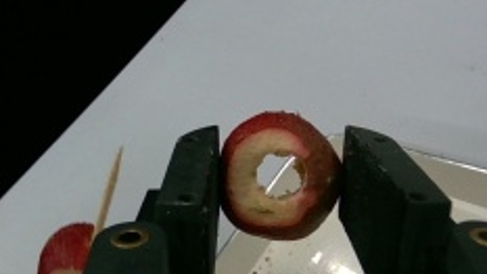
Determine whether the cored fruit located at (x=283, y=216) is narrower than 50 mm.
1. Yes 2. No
1. Yes
